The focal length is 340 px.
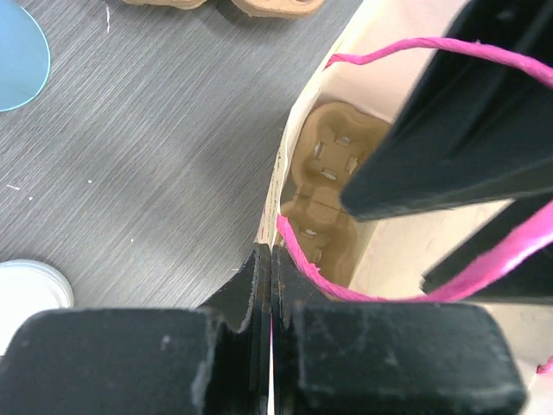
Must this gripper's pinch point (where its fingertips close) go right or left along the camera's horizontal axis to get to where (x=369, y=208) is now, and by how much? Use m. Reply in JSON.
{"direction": "right", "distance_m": 0.033}

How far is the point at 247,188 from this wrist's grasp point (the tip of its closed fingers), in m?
0.244

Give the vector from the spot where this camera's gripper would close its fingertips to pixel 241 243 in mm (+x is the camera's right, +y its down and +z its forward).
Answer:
(-38, 21, 245)

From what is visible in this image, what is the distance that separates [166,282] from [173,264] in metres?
0.021

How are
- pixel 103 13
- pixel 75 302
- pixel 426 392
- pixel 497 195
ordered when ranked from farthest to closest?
1. pixel 75 302
2. pixel 103 13
3. pixel 497 195
4. pixel 426 392

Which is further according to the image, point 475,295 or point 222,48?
point 222,48

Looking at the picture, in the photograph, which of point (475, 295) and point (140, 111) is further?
point (140, 111)

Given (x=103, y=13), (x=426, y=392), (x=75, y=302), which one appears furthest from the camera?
(x=75, y=302)

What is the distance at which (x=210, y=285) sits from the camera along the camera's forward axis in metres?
0.391

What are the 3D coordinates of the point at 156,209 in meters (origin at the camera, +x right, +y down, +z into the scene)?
(-0.129, 0.000, 0.363)

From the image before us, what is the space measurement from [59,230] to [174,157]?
5.34 inches

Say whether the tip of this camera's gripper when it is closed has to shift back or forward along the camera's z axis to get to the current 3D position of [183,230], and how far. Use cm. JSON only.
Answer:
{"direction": "forward", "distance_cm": 22.5}

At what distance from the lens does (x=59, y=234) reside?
1.114ft

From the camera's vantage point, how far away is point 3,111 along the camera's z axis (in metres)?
0.309

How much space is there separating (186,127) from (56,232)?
16.8 cm

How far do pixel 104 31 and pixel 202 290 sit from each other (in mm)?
285

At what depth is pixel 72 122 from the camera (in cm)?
33.0

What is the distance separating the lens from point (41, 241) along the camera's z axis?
0.336m

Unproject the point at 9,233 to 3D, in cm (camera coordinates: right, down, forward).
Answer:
(-26.2, 2.4, 32.7)

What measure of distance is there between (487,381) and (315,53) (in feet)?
1.344

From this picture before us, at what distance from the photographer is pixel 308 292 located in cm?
9.0

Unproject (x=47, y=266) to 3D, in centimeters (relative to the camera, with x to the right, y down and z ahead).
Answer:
(-23.1, 5.8, 33.8)

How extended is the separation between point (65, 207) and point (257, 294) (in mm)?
325

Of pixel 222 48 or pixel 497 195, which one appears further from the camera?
pixel 222 48

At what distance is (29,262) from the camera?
1.081ft

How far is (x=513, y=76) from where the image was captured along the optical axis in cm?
9.2

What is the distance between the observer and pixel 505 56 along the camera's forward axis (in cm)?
9.0
